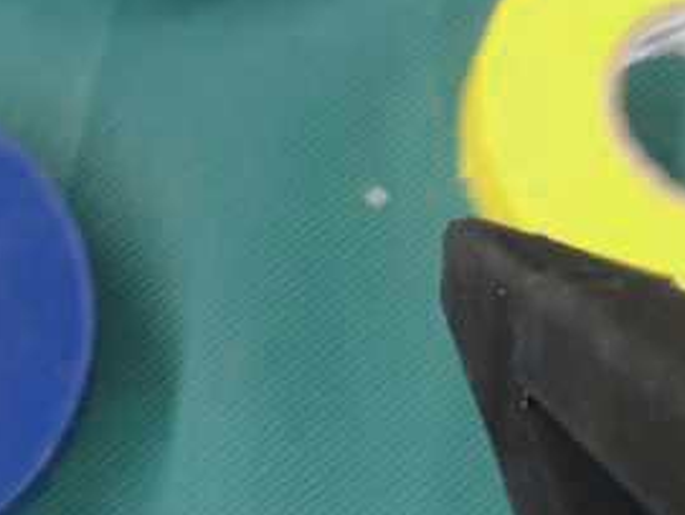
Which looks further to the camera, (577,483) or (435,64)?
(435,64)

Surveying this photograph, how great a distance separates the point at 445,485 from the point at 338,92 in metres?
0.07

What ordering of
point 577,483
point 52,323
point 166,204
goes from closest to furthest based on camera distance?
1. point 577,483
2. point 52,323
3. point 166,204

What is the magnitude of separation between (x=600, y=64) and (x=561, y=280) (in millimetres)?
139

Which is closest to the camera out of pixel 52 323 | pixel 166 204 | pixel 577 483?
pixel 577 483

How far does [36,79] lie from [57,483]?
67 millimetres

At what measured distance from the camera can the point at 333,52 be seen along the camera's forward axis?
0.908 ft

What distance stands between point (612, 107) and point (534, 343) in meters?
0.14

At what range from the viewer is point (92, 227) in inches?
10.42

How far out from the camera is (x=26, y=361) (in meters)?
0.24

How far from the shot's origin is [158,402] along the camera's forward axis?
0.847 ft

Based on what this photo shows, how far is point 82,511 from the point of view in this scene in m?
0.25

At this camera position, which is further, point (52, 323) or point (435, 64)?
point (435, 64)

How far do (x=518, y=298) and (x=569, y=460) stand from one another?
1.3 centimetres

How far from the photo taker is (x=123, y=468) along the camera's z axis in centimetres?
25.5

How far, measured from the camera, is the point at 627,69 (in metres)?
0.28

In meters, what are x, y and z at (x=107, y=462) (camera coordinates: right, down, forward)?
(-0.036, 0.032, 0.255)

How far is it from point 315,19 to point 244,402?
67 millimetres

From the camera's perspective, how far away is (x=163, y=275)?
26.4cm

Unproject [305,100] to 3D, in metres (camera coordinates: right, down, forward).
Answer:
(-0.006, -0.026, 0.274)

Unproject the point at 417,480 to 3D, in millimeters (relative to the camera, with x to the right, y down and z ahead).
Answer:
(11, 34, 258)

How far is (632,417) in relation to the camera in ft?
0.36

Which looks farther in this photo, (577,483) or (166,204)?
(166,204)
